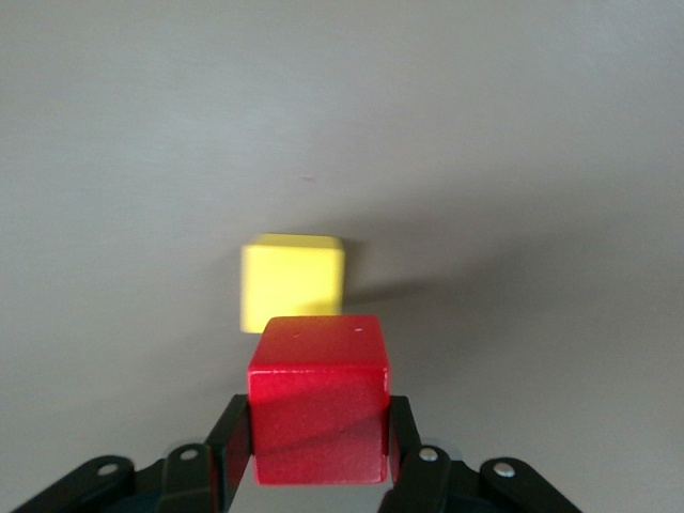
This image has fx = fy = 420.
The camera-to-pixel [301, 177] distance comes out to 26.0 centimetres.
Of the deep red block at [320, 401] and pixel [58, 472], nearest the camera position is the deep red block at [320, 401].
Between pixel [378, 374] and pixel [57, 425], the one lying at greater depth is pixel [57, 425].
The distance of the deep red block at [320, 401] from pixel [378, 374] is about 2.3 centimetres.
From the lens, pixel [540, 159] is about 26.7 centimetres away.
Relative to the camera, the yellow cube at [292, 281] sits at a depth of 23.3 centimetres.
